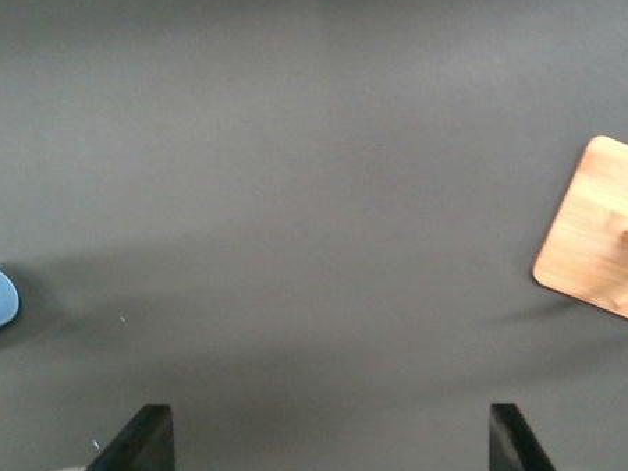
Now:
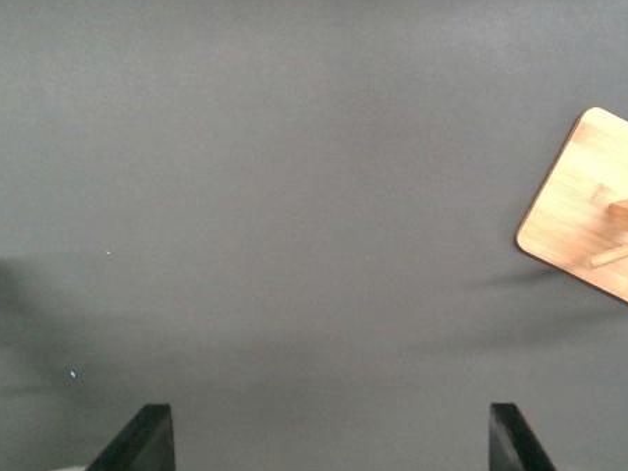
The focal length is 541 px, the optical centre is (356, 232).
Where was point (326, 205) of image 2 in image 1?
[338, 254]
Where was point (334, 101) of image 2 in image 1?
[338, 150]
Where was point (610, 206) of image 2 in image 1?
[624, 233]
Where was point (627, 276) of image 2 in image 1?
out of view
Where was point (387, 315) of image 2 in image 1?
[409, 360]
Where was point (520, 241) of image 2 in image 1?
[536, 275]
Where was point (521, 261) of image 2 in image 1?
[539, 294]
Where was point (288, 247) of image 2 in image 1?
[303, 299]
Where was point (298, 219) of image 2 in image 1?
[311, 271]
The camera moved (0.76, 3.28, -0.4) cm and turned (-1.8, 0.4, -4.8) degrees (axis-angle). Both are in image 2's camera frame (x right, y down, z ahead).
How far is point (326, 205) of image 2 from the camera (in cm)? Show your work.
Match in image 1: (338, 254)
Lens distortion: small
Without the rotation = (338, 254) rotated by (1.8, -0.4, 4.8) degrees = (333, 235)
Parallax in y = 235 - 205 = 30 px
Pixels from centre = 235 - 232 = 3 px
Depth = (focal length * move down - pixels from centre * move ahead) / parallax = (541 * 3.28 - 3 * (-0.4)) / 30 = (1774.48 - (-1.2)) / 30 = 1775.68 / 30 = 59.2 cm
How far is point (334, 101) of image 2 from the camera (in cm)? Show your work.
Match in image 1: (338, 150)
Lens distortion: small
Without the rotation = (338, 150) rotated by (1.8, -0.4, 4.8) degrees = (342, 131)
Parallax in y = 131 - 101 = 30 px
Pixels from centre = 131 - 232 = -101 px
Depth = (focal length * move down - pixels from centre * move ahead) / parallax = (541 * 3.28 - (-101) * (-0.4)) / 30 = (1774.48 - 40.4) / 30 = 1734.08 / 30 = 57.8 cm
